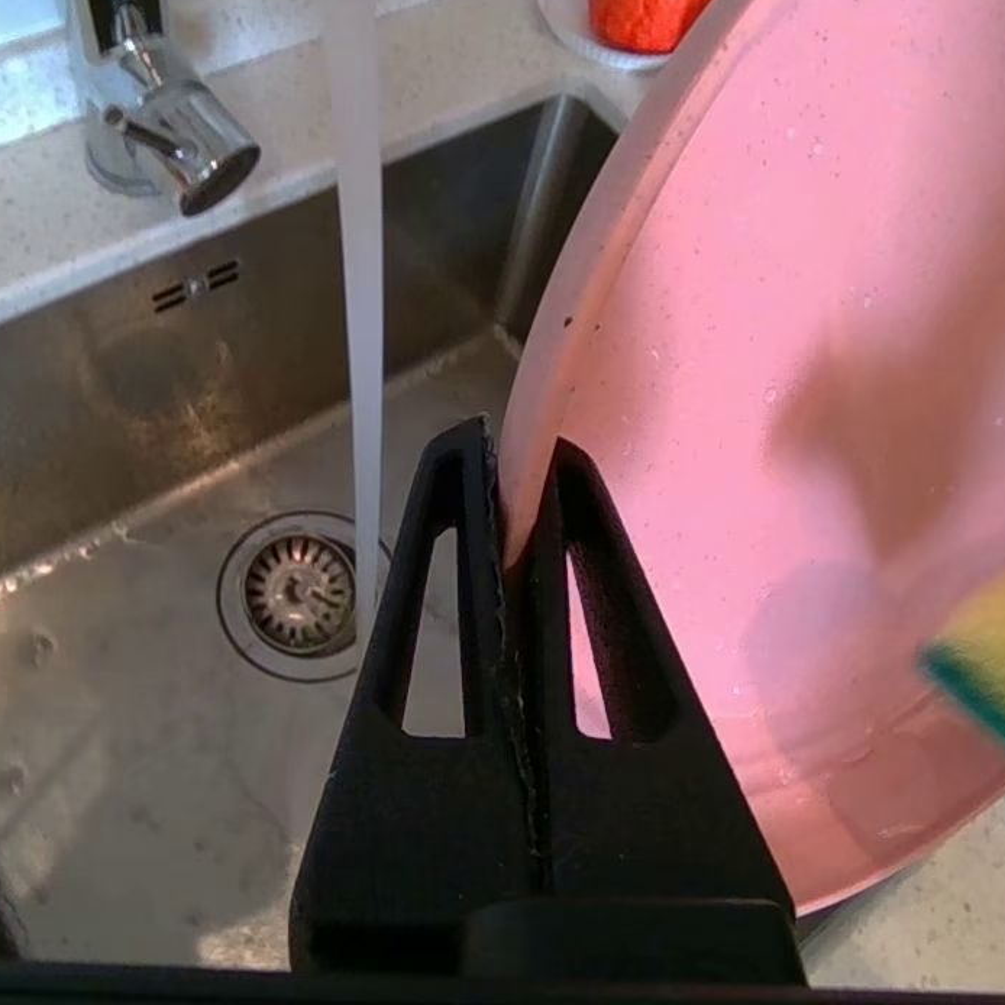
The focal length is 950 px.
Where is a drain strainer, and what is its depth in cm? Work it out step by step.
Position in the image: (288, 572)
Endpoints: (285, 514), (289, 678)
Size in the image = √((289 − 285)² + (678 − 514)²) = 164 px
Actual size ≈ 11.5 cm
Depth = focal length × actual size ÷ size in the image = 950 × 11.5 ÷ 164 = 66.6 cm
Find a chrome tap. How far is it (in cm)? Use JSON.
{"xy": [173, 148], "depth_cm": 38.9}
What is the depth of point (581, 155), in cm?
58.4
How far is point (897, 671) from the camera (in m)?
0.20
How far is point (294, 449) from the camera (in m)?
0.69
